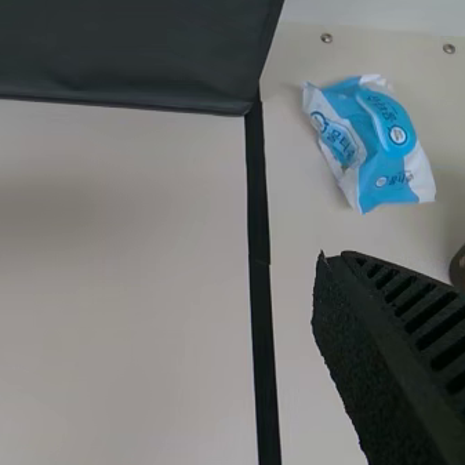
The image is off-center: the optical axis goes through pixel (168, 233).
Using a camera-centered coordinate system with x right, y down, z forward, where is the blue-and-white packet, in inches? (6.9, -3.0, 18.3)
